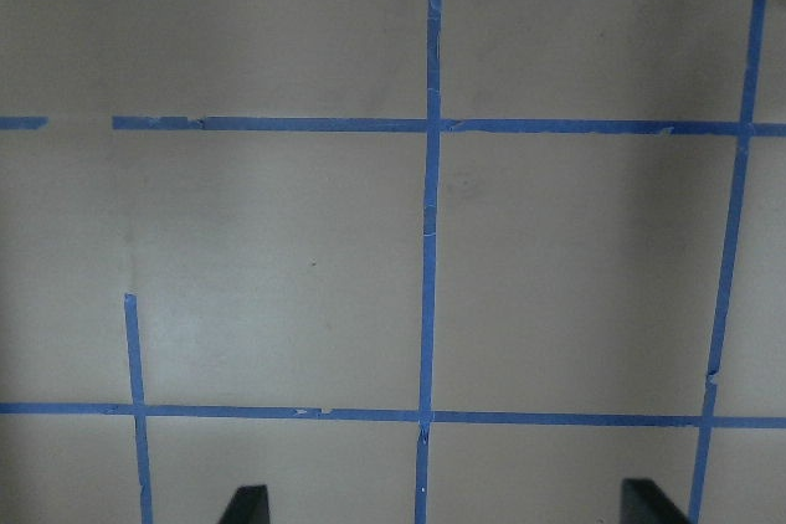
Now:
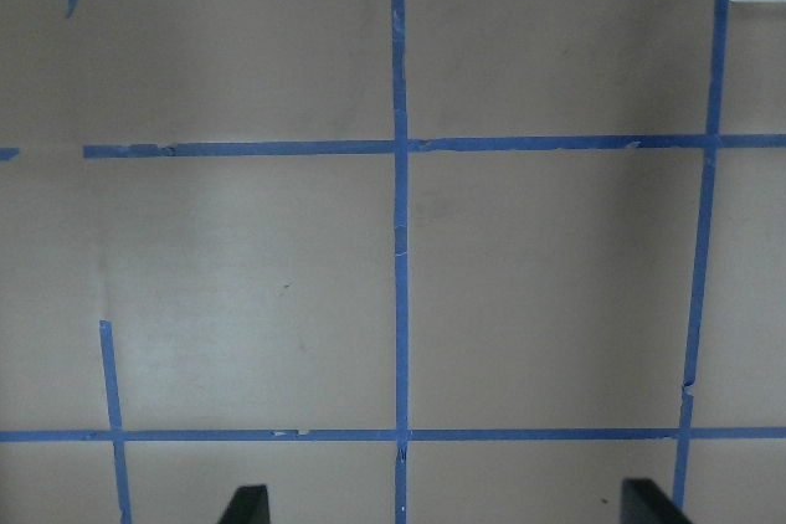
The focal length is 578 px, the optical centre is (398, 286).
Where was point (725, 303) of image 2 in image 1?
[752, 292]
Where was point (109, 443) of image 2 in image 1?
[131, 418]
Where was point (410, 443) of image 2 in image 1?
[432, 425]
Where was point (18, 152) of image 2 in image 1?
[46, 121]
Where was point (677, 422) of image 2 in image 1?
[699, 410]
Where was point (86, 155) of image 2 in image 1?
[115, 126]
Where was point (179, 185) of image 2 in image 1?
[209, 159]
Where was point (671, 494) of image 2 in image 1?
[690, 484]
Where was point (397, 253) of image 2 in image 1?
[426, 234]
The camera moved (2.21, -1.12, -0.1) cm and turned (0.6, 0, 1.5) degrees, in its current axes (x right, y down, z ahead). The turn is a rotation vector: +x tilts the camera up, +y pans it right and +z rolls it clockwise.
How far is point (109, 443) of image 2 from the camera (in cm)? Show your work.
In image 1: (131, 418)
Lens distortion: small
With the camera's turn undone = (131, 418) rotated by (-0.6, 0, -1.5) degrees = (134, 431)
Shift in x = 134 - 109 = 25 px
Pixels from centre = 134 - 398 = -264 px
Depth = (focal length × move right - pixels from centre × move ahead) / shift = (578 × 2.21 - (-264) × (-0.1)) / 25 = (1277.38 - 26.4) / 25 = 1250.98 / 25 = 50.0 cm
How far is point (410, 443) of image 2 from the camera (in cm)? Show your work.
In image 1: (432, 425)
Lens distortion: small
With the camera's turn undone = (432, 425) rotated by (-0.6, 0, -1.5) degrees = (436, 430)
Shift in x = 436 - 410 = 26 px
Pixels from centre = 436 - 398 = 38 px
Depth = (focal length × move right - pixels from centre × move ahead) / shift = (578 × 2.21 - 38 × (-0.1)) / 26 = (1277.38 - (-3.8)) / 26 = 1281.18 / 26 = 49.3 cm
